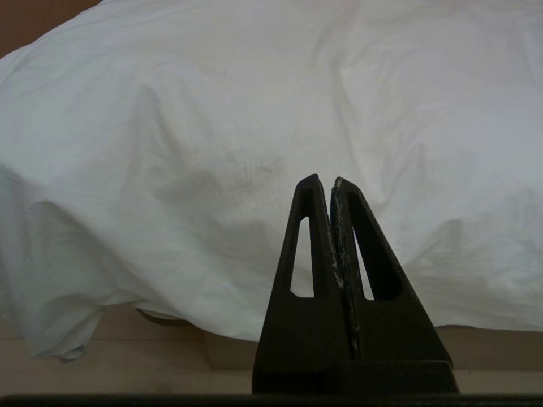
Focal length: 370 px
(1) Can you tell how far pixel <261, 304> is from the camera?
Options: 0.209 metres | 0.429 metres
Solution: 0.429 metres
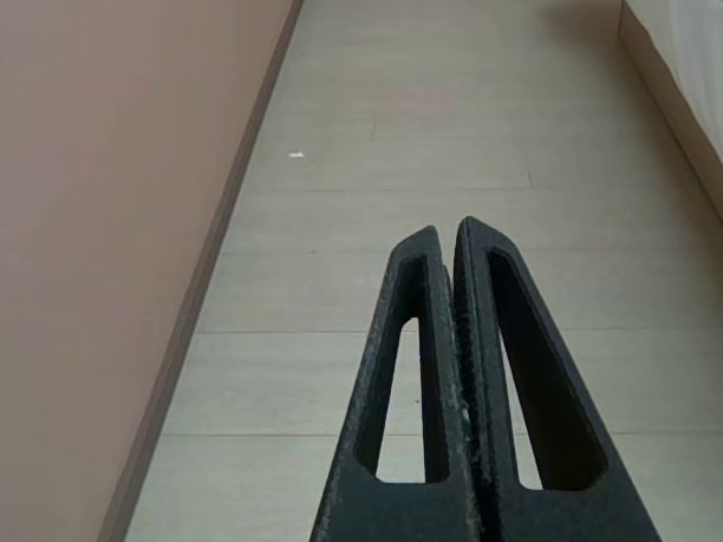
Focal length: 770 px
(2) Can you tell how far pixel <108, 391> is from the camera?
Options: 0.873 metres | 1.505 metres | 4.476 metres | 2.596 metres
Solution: 0.873 metres
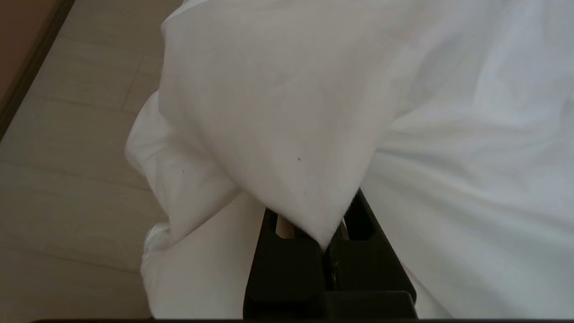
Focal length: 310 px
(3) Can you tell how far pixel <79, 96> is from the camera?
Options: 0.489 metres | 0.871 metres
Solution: 0.871 metres
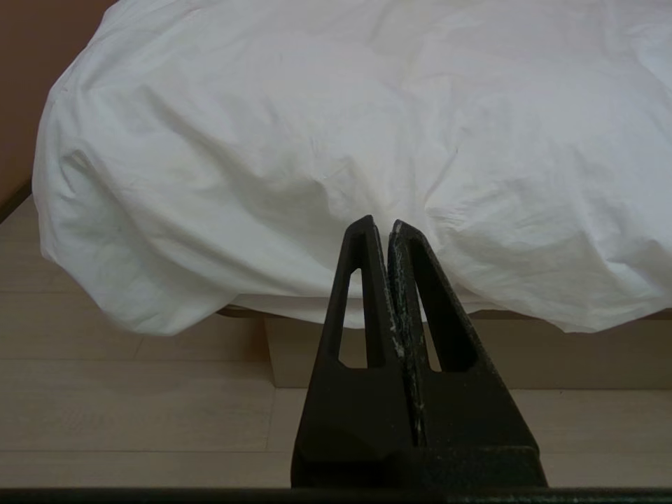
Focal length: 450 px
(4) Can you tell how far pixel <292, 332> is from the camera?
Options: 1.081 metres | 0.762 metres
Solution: 0.762 metres
